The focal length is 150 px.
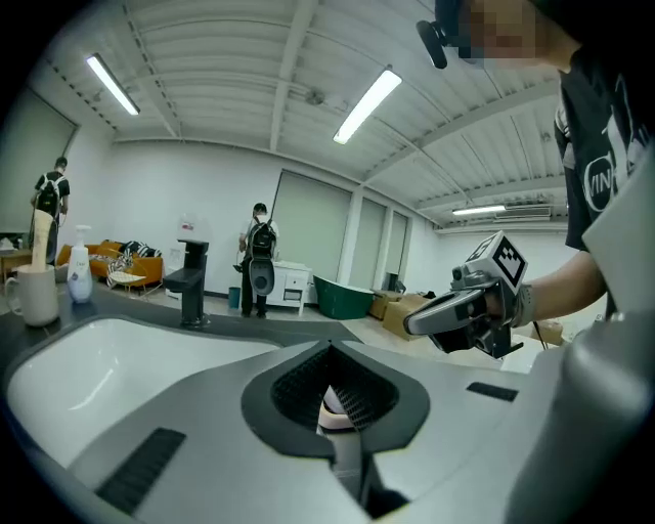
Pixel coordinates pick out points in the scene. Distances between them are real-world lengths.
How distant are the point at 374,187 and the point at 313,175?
1.345 m

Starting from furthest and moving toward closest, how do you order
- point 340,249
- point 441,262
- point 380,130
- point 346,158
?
point 441,262, point 340,249, point 346,158, point 380,130

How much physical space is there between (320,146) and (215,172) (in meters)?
1.986

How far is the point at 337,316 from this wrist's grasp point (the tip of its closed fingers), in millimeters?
2690

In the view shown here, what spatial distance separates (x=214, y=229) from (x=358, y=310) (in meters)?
3.002

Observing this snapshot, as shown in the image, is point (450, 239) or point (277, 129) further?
point (450, 239)

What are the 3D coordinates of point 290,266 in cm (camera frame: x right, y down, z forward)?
(-58.7, 3.6, 235.7)

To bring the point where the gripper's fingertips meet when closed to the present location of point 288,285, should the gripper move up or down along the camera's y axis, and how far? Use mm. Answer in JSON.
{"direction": "down", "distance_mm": 275}

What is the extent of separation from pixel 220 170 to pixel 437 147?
369.7 cm

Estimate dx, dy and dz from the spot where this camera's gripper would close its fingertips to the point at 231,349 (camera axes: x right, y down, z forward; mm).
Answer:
(-199, 116, 146)

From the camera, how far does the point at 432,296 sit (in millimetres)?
2499

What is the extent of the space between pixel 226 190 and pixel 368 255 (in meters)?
3.302

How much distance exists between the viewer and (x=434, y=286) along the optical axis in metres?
4.450

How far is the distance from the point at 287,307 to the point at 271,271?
108.1 centimetres

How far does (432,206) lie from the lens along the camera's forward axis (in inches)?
128.75

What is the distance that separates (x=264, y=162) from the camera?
2553mm

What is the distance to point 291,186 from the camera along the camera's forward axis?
2.867 metres

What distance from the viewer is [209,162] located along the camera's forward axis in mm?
2151

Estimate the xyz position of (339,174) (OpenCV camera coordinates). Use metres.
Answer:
(0.227, -1.829, 2.887)

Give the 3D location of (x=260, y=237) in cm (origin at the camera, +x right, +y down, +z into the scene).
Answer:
(-83.9, -32.8, 182.1)

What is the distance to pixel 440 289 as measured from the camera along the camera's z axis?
4.240 meters

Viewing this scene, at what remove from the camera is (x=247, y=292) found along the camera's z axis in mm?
1969

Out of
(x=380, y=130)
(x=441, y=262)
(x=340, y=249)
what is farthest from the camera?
(x=441, y=262)

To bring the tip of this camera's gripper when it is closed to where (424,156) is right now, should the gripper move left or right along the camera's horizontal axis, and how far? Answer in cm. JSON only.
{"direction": "right", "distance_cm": 139.8}

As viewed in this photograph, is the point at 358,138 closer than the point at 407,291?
Yes

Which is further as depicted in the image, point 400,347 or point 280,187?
point 280,187

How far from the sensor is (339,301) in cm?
255.9
